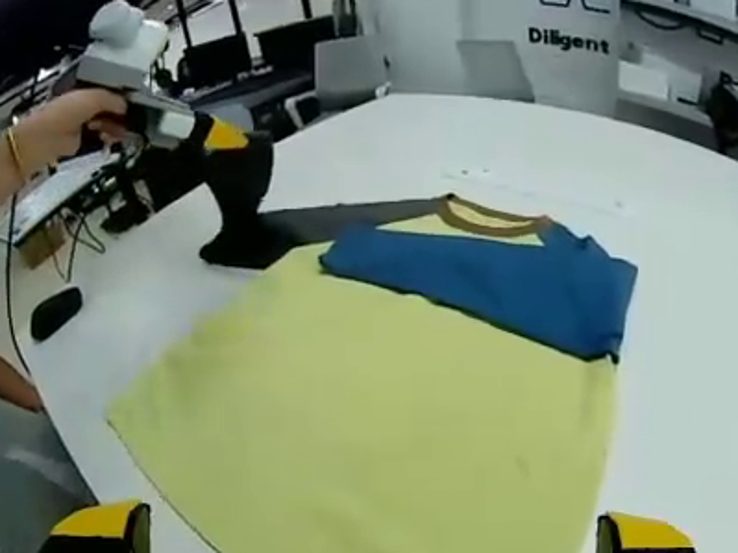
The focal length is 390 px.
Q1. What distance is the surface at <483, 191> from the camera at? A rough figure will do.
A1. 20 in

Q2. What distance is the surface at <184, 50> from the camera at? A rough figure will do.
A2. 89 in

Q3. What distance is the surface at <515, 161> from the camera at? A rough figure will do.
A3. 23 in

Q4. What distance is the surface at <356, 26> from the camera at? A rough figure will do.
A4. 87 in

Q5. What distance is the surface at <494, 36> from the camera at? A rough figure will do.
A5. 86 in

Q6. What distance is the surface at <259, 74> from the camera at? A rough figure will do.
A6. 106 in

